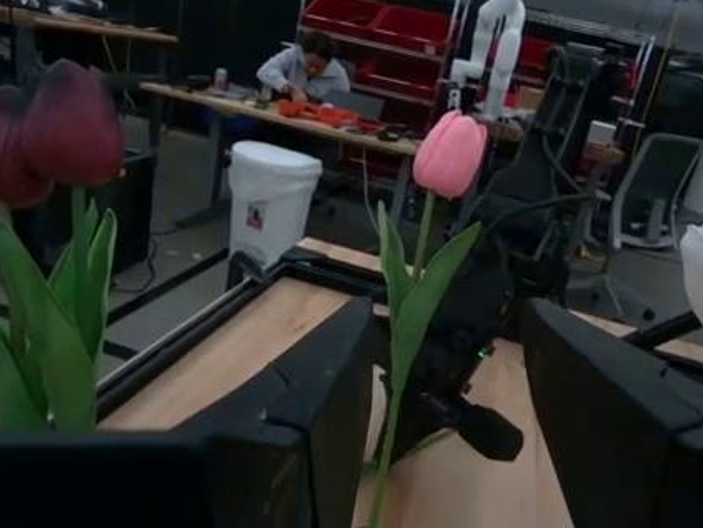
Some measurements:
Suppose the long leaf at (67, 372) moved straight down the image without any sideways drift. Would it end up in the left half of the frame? yes
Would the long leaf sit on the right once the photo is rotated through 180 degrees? yes
